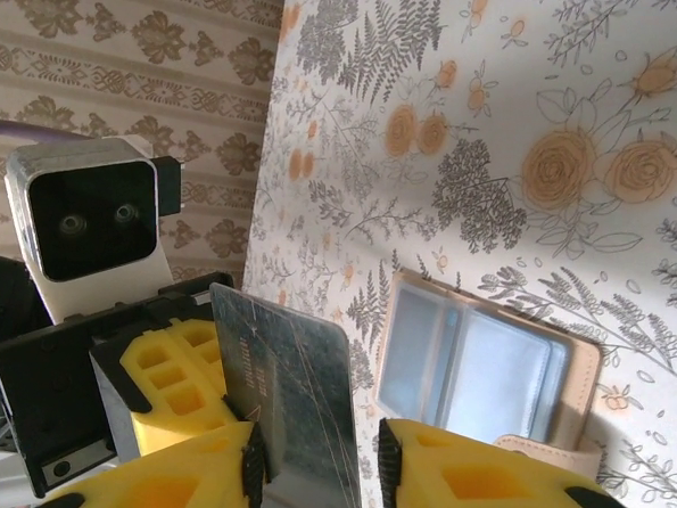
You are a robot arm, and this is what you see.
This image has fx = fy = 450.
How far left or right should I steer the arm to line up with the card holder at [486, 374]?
9.3 cm right
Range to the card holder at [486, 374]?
about 24.4 cm
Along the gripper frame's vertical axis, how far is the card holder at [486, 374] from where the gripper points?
8.3 cm down
